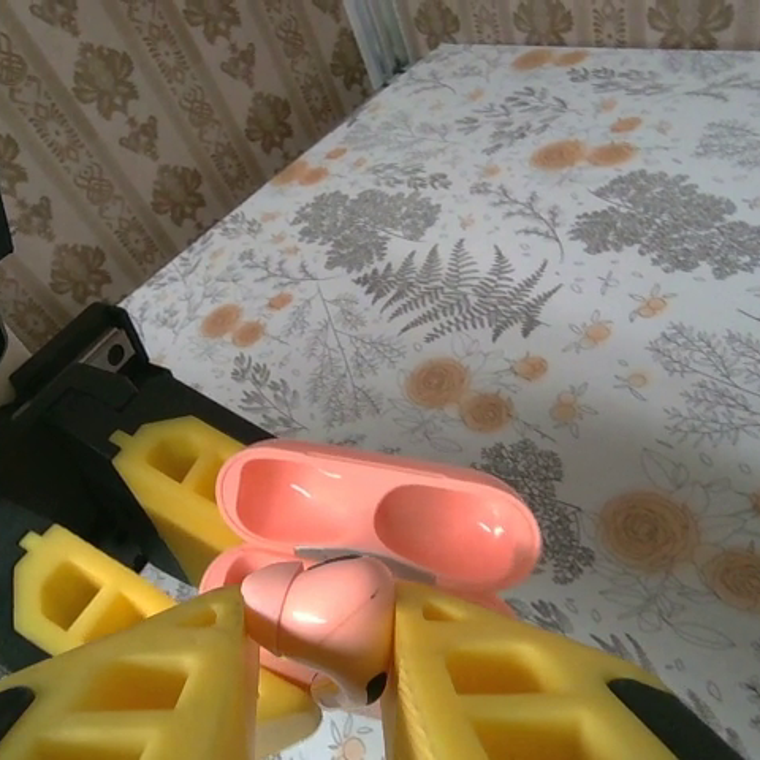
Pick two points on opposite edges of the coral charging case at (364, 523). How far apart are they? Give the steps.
Real span ≈ 5.9 cm
Endpoints: (222, 514), (541, 536)
Span in the image = √((541 - 222)² + (536 - 514)²) = 320 px
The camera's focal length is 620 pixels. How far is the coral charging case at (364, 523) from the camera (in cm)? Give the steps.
Depth = focal length × real span / span in the image = 620 × 5.9 / 320 = 11.4 cm
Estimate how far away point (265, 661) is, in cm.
11.3
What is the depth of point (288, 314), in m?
0.500
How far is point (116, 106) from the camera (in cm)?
62.8
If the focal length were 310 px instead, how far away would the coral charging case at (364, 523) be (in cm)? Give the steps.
Depth = focal length × real span / span in the image = 310 × 5.9 / 320 = 5.7 cm
